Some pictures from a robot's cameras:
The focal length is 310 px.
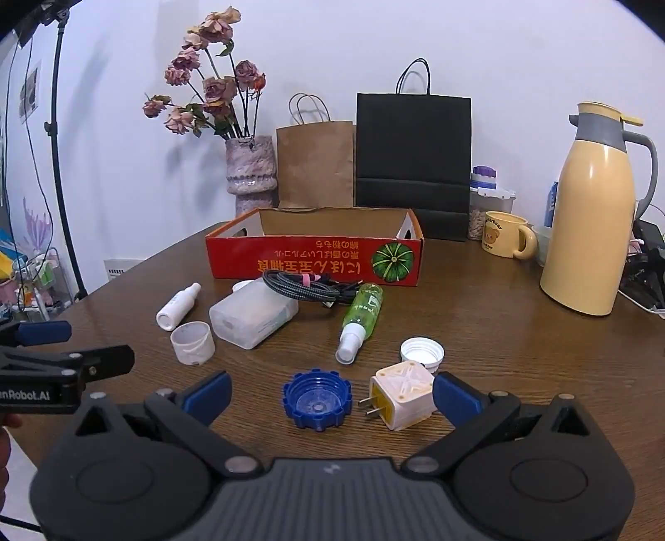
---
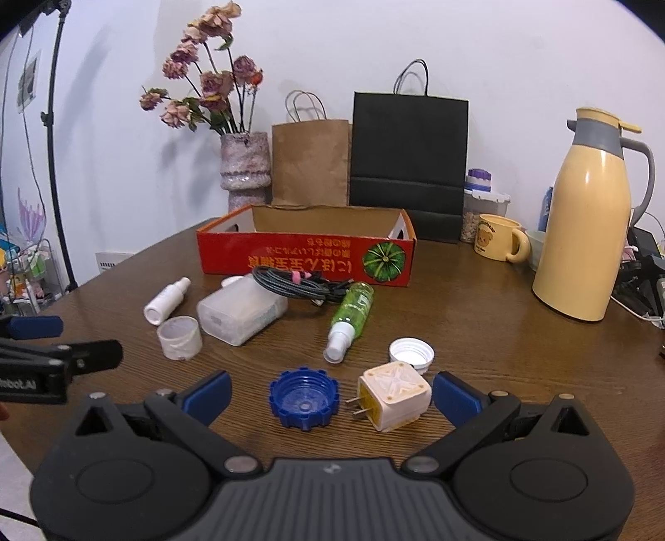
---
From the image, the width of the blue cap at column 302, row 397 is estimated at 52 millimetres.
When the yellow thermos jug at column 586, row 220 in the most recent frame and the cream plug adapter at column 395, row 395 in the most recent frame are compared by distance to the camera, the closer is the cream plug adapter.
